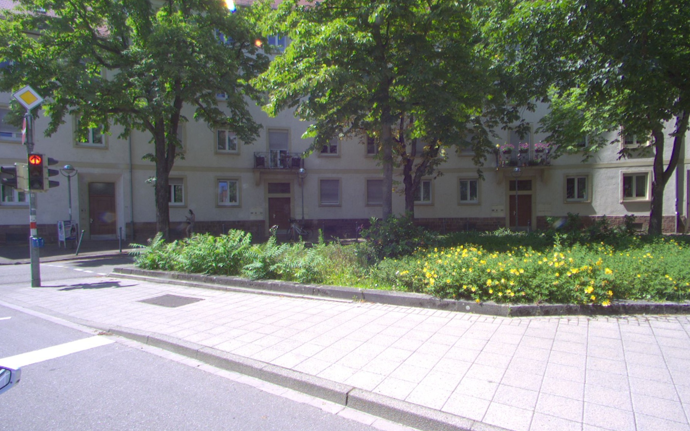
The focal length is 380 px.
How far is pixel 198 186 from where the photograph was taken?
22133 mm

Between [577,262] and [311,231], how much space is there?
16.7 m

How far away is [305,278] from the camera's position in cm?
697

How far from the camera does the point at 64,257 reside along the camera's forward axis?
588 inches

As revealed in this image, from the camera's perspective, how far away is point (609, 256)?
6416mm

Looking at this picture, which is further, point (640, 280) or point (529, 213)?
point (529, 213)

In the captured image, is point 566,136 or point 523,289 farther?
point 566,136

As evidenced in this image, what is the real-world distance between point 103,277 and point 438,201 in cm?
1902

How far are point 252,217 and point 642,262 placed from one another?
20399 mm

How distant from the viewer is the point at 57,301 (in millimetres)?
7302

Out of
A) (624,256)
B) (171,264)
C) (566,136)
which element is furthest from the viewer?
(566,136)

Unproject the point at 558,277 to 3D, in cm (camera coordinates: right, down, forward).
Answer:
(275, 76, 476)

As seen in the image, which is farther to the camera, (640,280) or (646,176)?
(646,176)

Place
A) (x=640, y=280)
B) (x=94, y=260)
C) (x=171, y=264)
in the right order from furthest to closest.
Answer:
(x=94, y=260) → (x=171, y=264) → (x=640, y=280)

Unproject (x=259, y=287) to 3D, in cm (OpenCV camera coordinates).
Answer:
(-164, 132, 721)

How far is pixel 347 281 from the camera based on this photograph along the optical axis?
715 centimetres

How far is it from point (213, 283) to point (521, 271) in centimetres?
596

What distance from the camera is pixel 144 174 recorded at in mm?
21091

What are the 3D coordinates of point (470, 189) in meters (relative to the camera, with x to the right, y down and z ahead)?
(8.31, -1.67, 24.62)

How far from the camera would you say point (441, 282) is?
5.46 meters

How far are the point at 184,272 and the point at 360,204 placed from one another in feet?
53.0

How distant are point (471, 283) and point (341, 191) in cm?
1922

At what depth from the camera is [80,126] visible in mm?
19941
